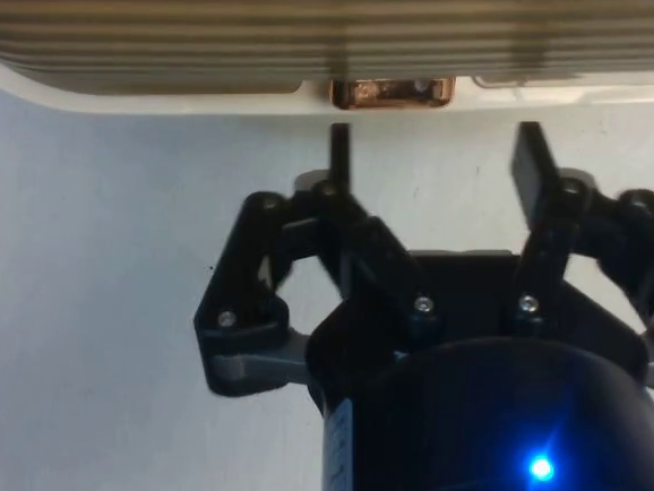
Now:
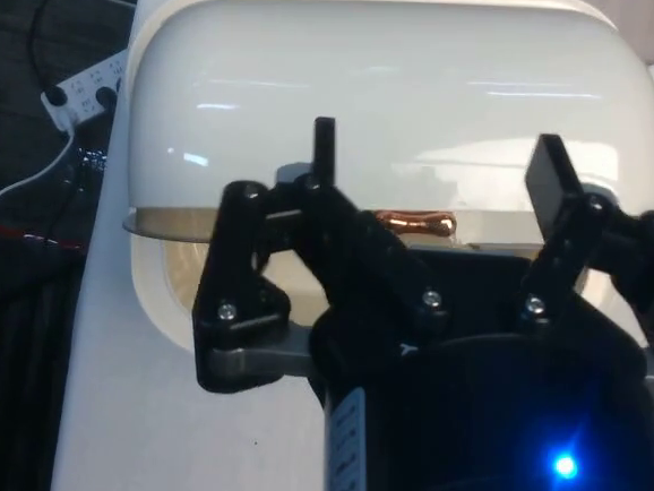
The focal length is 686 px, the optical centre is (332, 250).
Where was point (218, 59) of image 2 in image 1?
out of view
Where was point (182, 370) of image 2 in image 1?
[82, 159]
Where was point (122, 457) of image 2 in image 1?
[14, 292]
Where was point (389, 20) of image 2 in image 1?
out of view
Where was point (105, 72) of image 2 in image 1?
out of view
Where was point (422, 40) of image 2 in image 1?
out of view
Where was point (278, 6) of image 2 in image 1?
out of view
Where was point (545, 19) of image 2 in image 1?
out of view
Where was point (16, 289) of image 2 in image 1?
out of view
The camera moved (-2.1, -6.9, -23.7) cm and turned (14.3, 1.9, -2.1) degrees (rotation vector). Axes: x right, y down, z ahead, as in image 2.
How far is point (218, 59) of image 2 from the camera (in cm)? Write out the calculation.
In image 1: out of view, so can't triangulate
Estimated depth ~ 36.7 cm
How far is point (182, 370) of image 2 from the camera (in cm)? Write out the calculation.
In image 1: (82, 159)
Lens distortion: small
Without the rotation = (82, 159) rotated by (-14.3, -1.9, 2.1) degrees = (57, 321)
Shift in x = 57 - 182 = -125 px
Pixels from centre = 57 - 332 = -275 px
Depth = (focal length * move right - pixels from centre * move ahead) / shift = (686 * (-2.1) - (-275) * (-23.7)) / (-125) = (-1440.6 - 6517.5) / (-125) = -7958.1 / (-125) = 63.7 cm
